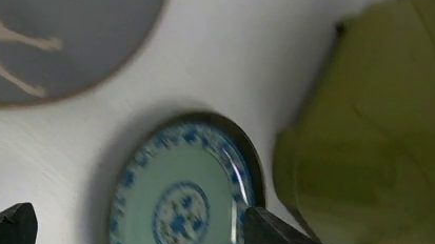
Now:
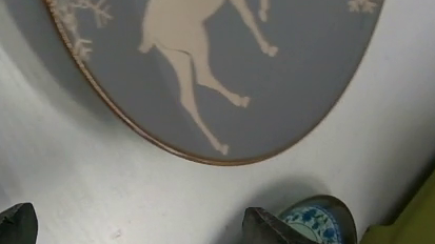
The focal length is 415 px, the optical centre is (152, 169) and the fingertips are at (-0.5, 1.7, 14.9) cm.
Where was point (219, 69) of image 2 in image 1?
[14, 21]
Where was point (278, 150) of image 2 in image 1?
[99, 79]
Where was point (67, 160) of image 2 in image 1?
out of view
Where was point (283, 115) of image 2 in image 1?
[103, 45]
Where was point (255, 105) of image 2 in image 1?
[70, 45]
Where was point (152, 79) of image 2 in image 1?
out of view
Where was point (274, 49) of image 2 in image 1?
out of view
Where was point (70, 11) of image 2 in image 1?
out of view
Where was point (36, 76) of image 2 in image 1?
out of view
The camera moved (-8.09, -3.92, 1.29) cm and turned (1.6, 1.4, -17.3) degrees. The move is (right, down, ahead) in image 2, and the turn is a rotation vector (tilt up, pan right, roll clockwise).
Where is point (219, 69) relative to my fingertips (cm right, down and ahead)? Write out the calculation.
In image 1: (14, 21)
Lens distortion: small
With the camera's turn undone = (14, 21) rotated by (-1.6, -1.4, 17.3) degrees = (53, -3)
Parallax in x = 53 - 219 = -166 px
Pixels from centre = 53 - 152 = -99 px
Depth = (focal length * move right - pixels from centre * move ahead) / parallax = (415 * (-8.09) - (-99) * 1.29) / (-166) = (-3357.35 - (-127.71)) / (-166) = -3229.64 / (-166) = 19.5 cm
Right of the camera = (x - centre x) * depth / focal length = (219 - 152) * 19.5 / 415 = 3.1 cm
Down from the camera = (y - centre y) * depth / focal length = (69 - 169) * 19.5 / 415 = -4.7 cm
From the fingertips = (right, down, depth) - fingertips = (3.1, -4.7, 19.5) - (-0.5, 1.7, 14.9) = (3.6, -6.4, 4.6) cm
Would closing now pinch that exact spot? no
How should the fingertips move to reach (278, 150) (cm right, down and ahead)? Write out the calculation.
In image 1: (99, 79)
Lens distortion: small
With the camera's turn undone = (99, 79) rotated by (-1.6, -1.4, 17.3) degrees = (117, 78)
Parallax in x = 117 - 278 = -161 px
Pixels from centre = 117 - 152 = -35 px
Depth = (focal length * move right - pixels from centre * move ahead) / parallax = (415 * (-8.09) - (-35) * 1.29) / (-161) = (-3357.35 - (-45.15)) / (-161) = -3312.2 / (-161) = 20.6 cm
Right of the camera = (x - centre x) * depth / focal length = (278 - 152) * 20.6 / 415 = 6.3 cm
Down from the camera = (y - centre y) * depth / focal length = (150 - 169) * 20.6 / 415 = -0.9 cm
From the fingertips = (right, down, depth) - fingertips = (6.3, -0.9, 20.6) - (-0.5, 1.7, 14.9) = (6.8, -2.6, 5.7) cm
Would closing now pinch that exact spot? no
